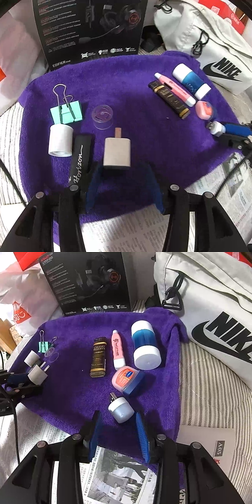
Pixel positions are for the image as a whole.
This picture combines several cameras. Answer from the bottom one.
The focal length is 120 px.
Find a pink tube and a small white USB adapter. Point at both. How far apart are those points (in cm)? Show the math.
Pink tube: pixel (117, 349), depth ≈ 17.8 cm
Small white USB adapter: pixel (121, 409), depth ≈ 12.4 cm
Offset in the image plane ≈ 8.0 cm
Depth offset = 17.8 − 12.4 = 5.4 cm
Straight-line distance = √(offset in the image plane² + depth offset²) = √(8.0² + 5.4²) = 9.7 cm
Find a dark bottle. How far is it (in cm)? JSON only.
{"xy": [99, 356], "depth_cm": 17.9}
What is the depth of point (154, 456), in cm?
6.5
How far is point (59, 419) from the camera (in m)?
0.120
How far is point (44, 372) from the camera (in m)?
0.186
